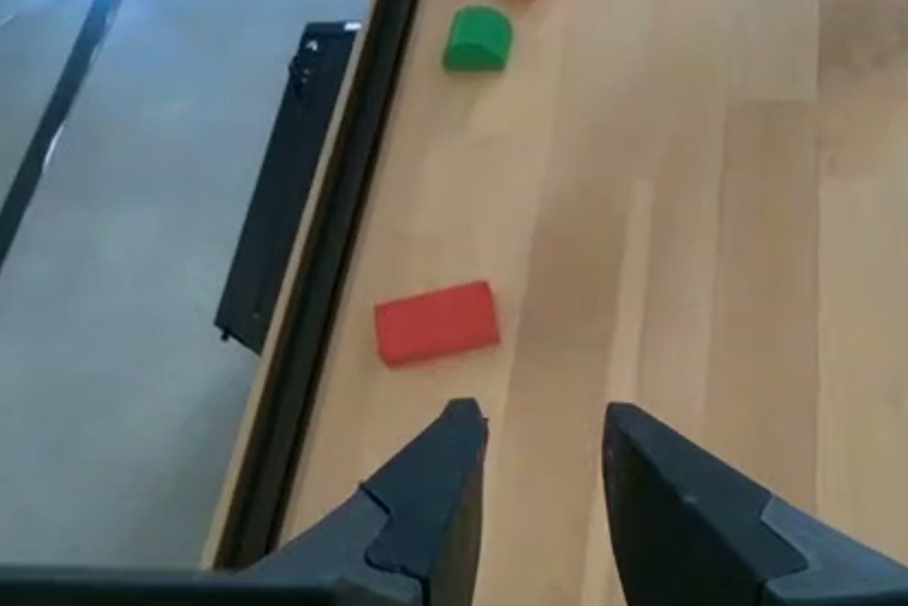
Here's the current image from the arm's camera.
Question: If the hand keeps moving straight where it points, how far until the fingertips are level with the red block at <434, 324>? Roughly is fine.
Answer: 24 centimetres

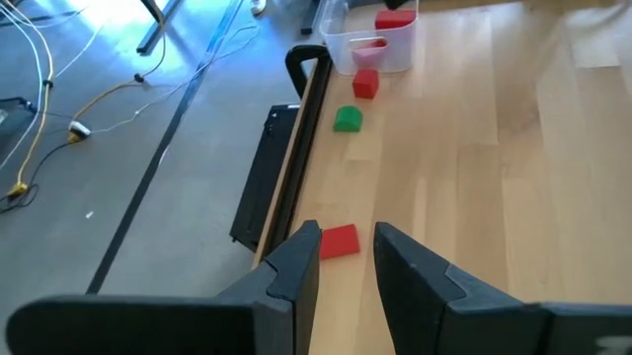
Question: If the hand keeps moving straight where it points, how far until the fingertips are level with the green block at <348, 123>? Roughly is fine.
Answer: 35 centimetres

